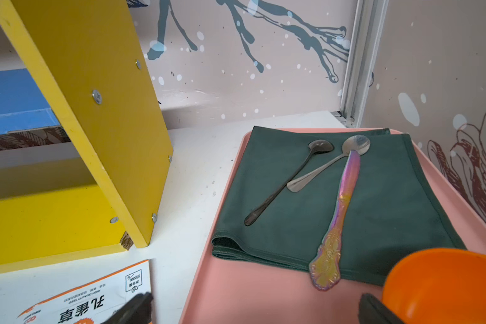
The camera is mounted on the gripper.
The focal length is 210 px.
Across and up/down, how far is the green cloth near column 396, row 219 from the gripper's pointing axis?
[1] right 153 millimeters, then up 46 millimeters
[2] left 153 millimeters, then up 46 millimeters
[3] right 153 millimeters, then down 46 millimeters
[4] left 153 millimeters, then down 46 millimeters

3

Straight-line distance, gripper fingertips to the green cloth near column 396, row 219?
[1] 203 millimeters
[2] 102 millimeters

1

